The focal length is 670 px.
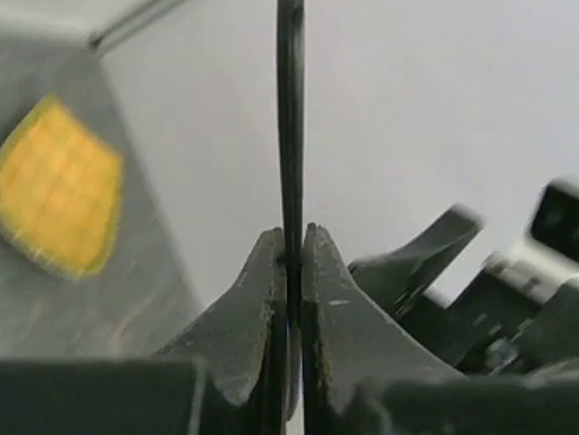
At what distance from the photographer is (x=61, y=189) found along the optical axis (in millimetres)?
770

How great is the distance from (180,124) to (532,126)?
0.489 metres

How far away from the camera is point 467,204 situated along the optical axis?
82.6cm

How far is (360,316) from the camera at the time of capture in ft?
0.313

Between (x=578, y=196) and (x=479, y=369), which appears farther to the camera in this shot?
(x=578, y=196)

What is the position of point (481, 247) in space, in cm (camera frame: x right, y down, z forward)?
(23.8, 3.6, 82.6)

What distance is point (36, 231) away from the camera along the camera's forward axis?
70.8cm

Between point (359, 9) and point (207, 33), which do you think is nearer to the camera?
point (359, 9)

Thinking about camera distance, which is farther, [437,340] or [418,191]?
[418,191]

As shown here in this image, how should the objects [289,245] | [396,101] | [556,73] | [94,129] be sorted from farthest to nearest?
[94,129] > [396,101] > [556,73] > [289,245]

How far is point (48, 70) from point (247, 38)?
268 mm

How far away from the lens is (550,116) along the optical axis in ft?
2.534

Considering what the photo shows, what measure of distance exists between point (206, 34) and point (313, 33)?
0.164 m

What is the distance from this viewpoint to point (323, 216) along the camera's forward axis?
2.971 ft

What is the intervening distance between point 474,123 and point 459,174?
6.6cm

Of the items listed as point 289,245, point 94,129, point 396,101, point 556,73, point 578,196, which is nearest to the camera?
point 289,245

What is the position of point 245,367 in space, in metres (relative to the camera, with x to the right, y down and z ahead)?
(-0.005, 0.017, 0.077)

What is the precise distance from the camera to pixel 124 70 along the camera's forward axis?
1000 millimetres

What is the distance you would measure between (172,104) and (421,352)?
3.056 ft

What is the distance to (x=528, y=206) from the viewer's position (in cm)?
79.8

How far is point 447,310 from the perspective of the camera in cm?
37.4

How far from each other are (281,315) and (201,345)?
0.054 feet

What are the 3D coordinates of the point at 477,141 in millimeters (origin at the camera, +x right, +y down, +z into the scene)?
(232, -94, 811)
